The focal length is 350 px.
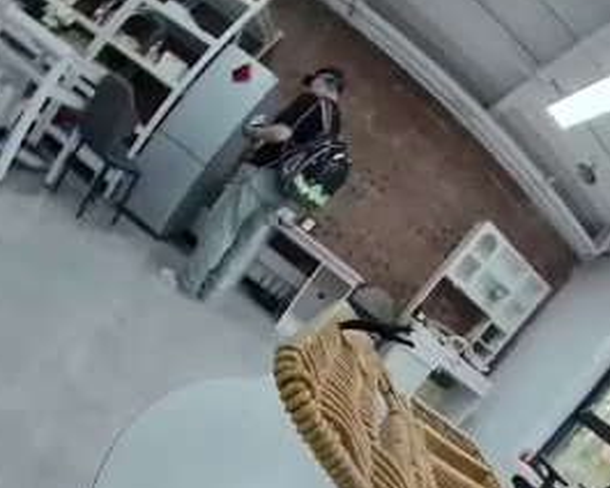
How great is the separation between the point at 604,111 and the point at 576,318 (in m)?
1.972

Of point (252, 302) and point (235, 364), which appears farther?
point (252, 302)

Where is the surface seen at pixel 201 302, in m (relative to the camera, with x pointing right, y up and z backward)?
(-0.689, -0.360, -2.387)

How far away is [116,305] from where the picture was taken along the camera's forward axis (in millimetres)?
1696

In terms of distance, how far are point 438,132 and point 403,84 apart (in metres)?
0.563

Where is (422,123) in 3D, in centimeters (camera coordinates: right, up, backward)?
(103.6, 119.3, -328.4)

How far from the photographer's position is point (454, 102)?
9.844ft

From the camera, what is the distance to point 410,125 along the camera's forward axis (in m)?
3.296

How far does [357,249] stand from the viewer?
3345 millimetres

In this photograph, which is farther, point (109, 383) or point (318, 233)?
point (318, 233)

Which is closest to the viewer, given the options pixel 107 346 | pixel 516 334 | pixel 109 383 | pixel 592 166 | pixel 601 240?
pixel 109 383

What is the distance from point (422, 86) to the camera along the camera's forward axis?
129.04 inches

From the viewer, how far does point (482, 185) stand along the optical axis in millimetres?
3228

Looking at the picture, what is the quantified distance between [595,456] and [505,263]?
1.975 meters

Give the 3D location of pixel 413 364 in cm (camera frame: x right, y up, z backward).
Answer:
(85.8, -97.5, -264.4)

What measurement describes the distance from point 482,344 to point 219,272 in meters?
2.485

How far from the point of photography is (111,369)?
1.258m

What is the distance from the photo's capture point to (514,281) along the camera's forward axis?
2.967 metres

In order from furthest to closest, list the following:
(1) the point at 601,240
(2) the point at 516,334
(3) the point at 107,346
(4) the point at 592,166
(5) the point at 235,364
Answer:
(2) the point at 516,334 → (1) the point at 601,240 → (4) the point at 592,166 → (5) the point at 235,364 → (3) the point at 107,346

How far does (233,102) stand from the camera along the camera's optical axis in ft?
9.442

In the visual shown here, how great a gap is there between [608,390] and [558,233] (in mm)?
1807

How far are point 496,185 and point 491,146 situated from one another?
1.312 ft

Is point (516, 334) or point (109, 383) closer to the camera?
point (109, 383)
